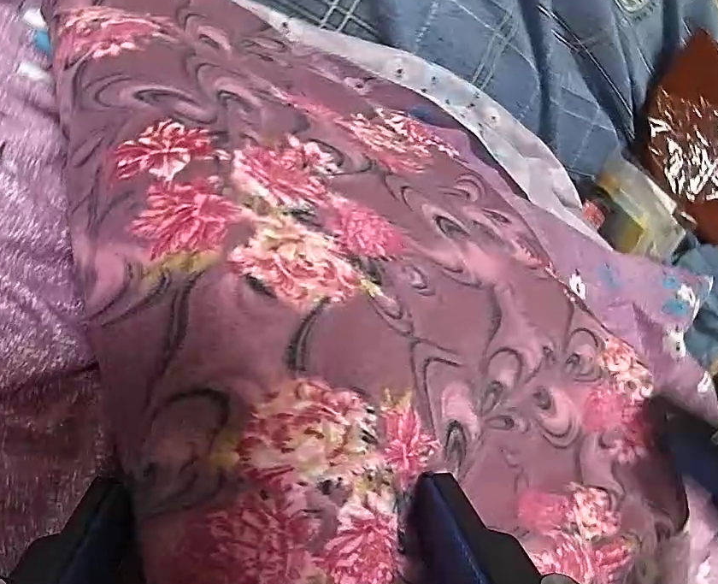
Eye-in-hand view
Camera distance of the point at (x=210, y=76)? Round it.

~6 inches

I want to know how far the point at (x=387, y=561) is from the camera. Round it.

~4 inches

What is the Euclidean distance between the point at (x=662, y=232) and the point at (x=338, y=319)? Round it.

~26 inches

